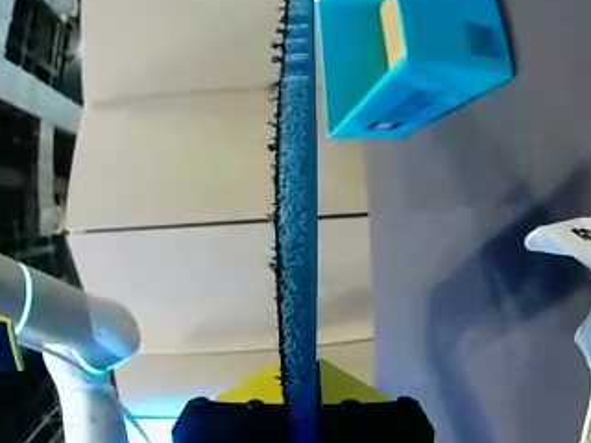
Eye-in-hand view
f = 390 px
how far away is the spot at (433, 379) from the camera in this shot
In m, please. 0.622 metres
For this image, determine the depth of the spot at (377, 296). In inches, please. 36.2 inches
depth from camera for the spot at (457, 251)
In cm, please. 54.2 centimetres
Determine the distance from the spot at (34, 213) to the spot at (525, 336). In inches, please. 237.4 inches
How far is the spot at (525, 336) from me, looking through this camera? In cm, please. 38.1 centimetres
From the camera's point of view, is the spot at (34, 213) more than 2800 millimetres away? yes
